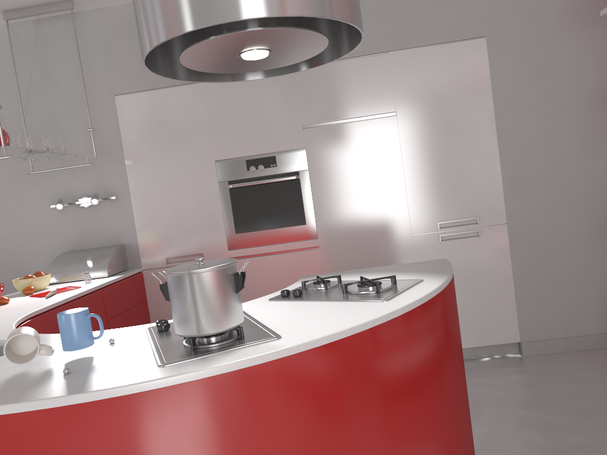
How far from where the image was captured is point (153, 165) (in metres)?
3.47

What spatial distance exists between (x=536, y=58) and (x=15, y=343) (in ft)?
10.4

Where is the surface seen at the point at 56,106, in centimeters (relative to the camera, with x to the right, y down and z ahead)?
(-164, -80, 349)

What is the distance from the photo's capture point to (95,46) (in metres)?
3.44

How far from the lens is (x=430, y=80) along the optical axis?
3296 millimetres

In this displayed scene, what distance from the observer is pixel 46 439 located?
1.09 metres

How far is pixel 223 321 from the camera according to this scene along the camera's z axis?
1.29 metres

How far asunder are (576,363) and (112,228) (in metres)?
3.04

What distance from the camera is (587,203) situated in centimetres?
328

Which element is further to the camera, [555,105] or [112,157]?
[112,157]

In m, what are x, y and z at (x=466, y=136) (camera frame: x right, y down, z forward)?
(1.02, -0.57, 3.30)

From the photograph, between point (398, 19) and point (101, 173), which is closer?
point (398, 19)

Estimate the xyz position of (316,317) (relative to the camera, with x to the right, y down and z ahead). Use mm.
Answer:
(36, 252, 1474)

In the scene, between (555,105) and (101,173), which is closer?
(555,105)

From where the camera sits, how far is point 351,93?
10.9 feet

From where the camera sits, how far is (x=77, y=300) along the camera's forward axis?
2669 mm

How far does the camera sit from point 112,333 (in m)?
1.63

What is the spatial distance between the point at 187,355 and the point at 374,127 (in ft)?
7.91

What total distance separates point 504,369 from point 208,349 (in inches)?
97.1

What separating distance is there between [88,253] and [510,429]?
264cm

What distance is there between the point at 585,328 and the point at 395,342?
248cm
